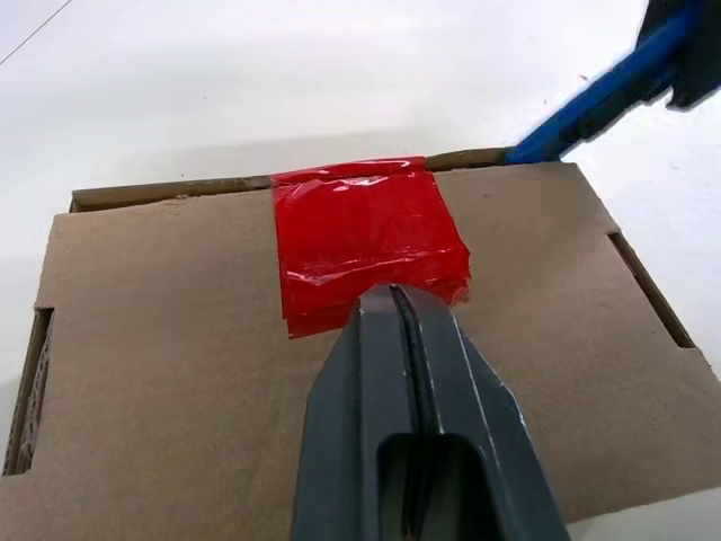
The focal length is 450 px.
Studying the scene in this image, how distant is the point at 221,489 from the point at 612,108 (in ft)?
0.484

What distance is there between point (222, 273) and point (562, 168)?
109mm

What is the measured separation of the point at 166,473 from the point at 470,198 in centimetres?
10.2

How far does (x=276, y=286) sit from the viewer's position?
108 mm

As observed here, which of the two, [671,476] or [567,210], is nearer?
[671,476]

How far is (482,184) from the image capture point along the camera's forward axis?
13.3 centimetres

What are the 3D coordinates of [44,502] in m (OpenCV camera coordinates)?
(-0.057, 0.042, 0.080)

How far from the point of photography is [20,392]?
0.091 meters

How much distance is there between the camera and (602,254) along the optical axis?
0.122 m

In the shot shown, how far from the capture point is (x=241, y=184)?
130mm

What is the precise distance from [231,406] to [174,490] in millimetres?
18

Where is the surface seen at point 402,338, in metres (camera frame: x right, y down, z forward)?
(0.007, 0.011, 0.071)

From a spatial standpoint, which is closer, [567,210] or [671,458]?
[671,458]

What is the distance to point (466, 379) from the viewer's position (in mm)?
64

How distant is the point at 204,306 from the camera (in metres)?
0.107

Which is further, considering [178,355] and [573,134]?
[573,134]

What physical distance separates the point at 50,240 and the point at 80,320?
0.026 m

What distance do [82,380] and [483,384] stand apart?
8.3 cm

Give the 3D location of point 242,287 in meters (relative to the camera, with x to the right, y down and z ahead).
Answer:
(-0.029, 0.004, 0.109)

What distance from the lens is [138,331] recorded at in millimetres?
102

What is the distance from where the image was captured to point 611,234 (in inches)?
5.01
